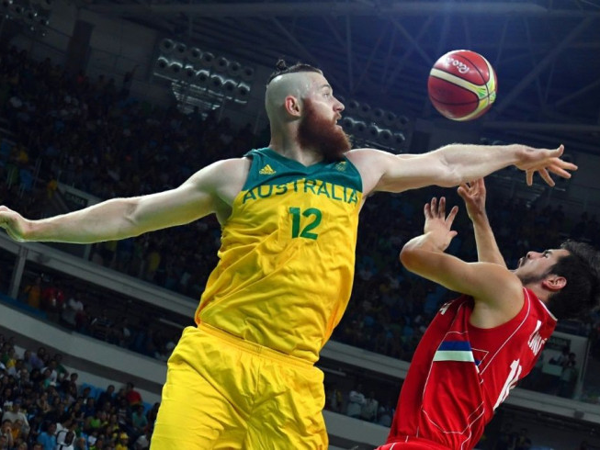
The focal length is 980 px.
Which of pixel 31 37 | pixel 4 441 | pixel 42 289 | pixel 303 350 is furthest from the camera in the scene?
pixel 31 37

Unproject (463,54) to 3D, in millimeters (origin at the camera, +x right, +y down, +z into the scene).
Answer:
(1445, -1506, 8691)

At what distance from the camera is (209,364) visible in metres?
4.16

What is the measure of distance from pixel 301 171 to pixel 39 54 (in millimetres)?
23233

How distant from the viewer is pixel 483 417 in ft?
15.5

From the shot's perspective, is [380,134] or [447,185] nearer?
[447,185]

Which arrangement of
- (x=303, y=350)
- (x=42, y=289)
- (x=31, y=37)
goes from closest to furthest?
(x=303, y=350)
(x=42, y=289)
(x=31, y=37)

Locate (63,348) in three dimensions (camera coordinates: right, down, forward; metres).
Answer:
(-5.08, 2.66, 21.07)

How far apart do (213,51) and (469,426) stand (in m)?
24.6

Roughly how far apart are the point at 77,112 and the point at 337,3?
695 cm

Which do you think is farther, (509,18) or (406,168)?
(509,18)

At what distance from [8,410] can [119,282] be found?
6.45 metres

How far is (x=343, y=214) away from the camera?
437 cm

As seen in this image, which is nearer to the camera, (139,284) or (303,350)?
(303,350)

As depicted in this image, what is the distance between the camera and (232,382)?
4127mm

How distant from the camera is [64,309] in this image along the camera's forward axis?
21.6 meters

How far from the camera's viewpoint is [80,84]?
25409 mm

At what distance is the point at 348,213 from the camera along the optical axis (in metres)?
4.39

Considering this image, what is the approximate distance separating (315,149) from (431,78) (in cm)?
456

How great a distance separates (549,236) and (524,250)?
92 cm

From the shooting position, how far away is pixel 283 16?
82.7 feet

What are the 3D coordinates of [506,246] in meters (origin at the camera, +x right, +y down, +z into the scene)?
(5.35, 0.56, 25.48)

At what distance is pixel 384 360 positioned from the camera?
73.5 ft
